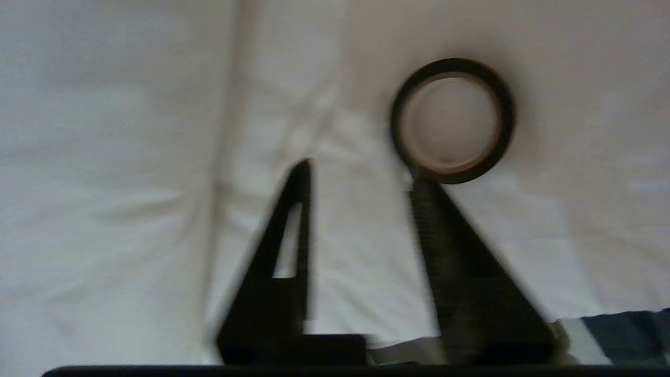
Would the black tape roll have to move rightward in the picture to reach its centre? no
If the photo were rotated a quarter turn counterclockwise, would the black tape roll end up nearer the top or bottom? top
